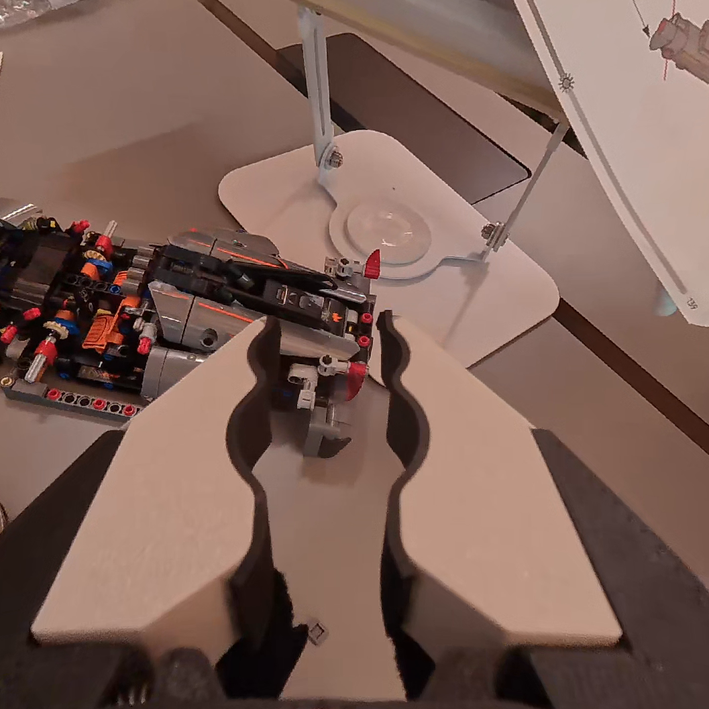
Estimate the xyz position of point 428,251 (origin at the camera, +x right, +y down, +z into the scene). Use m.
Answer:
(0.051, -0.072, 0.389)

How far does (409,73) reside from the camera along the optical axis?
0.54 metres

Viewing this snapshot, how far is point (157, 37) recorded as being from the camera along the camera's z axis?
19.80 inches

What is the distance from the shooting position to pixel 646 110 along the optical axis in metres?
0.20

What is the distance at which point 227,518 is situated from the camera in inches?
2.96

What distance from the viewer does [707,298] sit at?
22.0 centimetres

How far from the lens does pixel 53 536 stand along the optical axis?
0.232 ft

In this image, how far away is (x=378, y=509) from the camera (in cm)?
28.2

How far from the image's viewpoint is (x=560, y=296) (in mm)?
398

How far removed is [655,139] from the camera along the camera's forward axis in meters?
0.21
